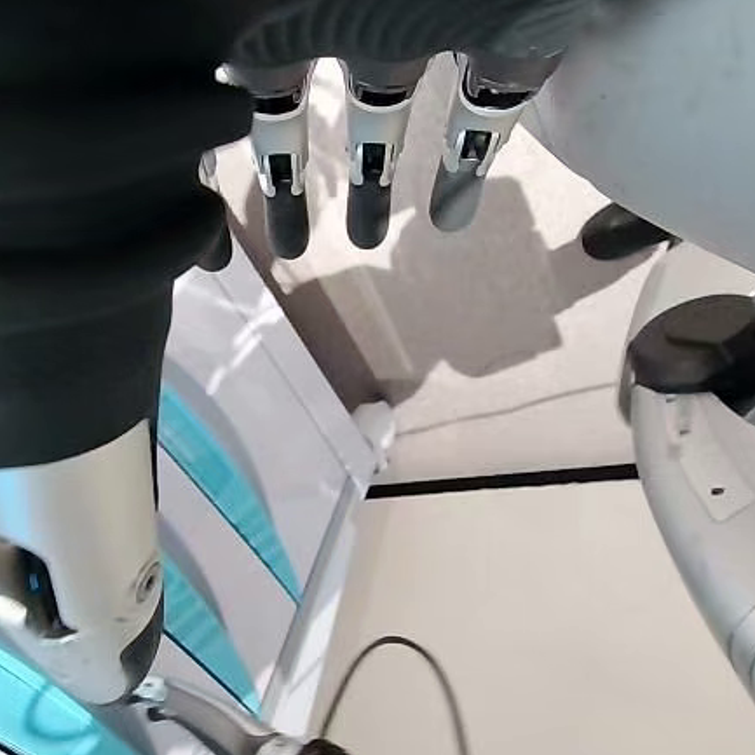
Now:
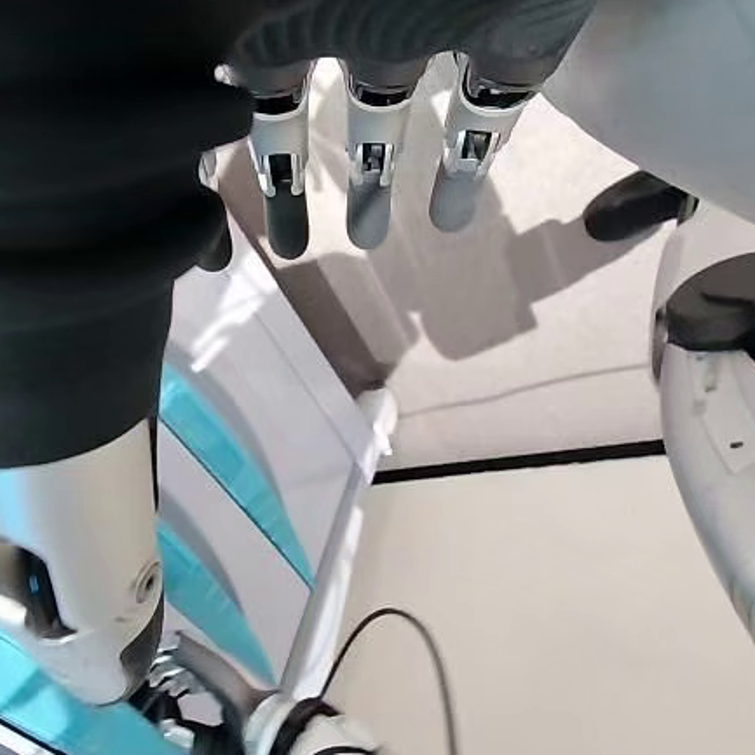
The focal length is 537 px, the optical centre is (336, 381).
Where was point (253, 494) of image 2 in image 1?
[241, 507]
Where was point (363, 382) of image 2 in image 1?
[359, 395]
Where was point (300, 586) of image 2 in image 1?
[287, 602]
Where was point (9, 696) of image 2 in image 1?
out of view
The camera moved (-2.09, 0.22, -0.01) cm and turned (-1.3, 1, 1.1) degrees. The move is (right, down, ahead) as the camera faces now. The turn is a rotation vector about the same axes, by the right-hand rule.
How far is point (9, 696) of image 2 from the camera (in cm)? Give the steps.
In image 1: out of view, so can't triangulate
Depth ≈ 36.2 cm
